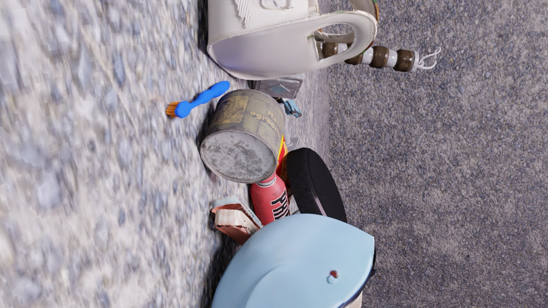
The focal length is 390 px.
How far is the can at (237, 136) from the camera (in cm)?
47.0
